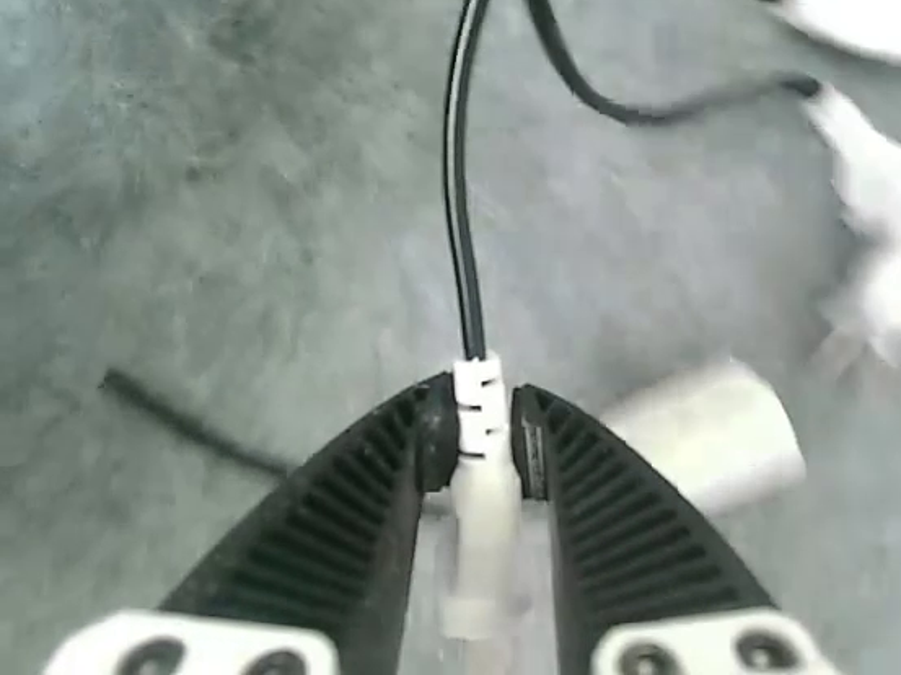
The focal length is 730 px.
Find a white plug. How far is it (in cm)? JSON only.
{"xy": [892, 194], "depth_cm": 19.8}
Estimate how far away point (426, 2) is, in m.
0.167
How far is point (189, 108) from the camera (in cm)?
16.6
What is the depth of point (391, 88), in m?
0.171
